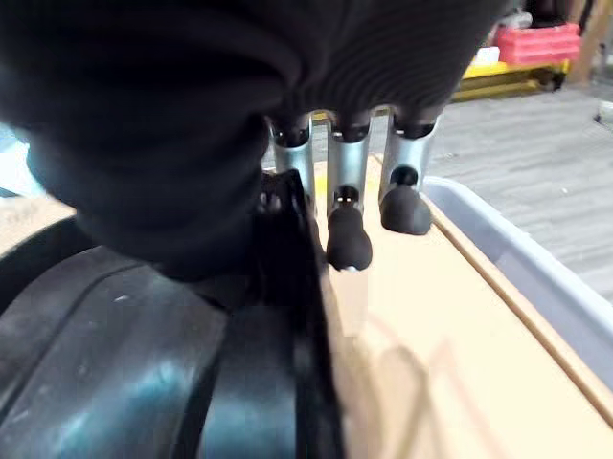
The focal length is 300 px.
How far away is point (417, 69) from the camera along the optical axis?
68mm

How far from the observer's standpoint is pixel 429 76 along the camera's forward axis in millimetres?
71

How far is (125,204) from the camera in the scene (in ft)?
0.205

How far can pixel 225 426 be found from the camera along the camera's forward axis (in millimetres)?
100

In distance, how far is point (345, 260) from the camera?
9.7cm

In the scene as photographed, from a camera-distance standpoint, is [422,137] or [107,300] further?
[107,300]

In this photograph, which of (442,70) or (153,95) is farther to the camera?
(442,70)

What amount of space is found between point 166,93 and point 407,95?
5.7 cm

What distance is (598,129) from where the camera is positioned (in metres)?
1.384

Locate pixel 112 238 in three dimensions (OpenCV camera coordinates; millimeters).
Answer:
(-43, -1, 72)

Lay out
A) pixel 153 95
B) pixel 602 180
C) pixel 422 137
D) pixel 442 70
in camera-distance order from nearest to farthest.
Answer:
pixel 153 95 < pixel 442 70 < pixel 422 137 < pixel 602 180

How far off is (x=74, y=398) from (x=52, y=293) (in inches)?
2.34

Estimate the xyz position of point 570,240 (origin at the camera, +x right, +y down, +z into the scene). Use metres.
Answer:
(0.843, -0.013, 0.909)

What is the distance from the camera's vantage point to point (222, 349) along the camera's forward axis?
126mm

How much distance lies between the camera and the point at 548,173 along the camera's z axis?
1.157 m

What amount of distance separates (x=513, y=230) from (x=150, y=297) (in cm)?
32.9

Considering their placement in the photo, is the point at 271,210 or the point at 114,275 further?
the point at 114,275

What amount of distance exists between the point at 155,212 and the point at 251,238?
32mm

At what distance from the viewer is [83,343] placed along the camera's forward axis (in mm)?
119

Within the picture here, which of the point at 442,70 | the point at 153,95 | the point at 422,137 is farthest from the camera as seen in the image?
the point at 422,137

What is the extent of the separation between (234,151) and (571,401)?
0.202 metres

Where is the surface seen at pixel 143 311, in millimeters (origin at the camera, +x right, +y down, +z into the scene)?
(-82, 37, 166)

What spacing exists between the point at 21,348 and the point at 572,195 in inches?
57.49
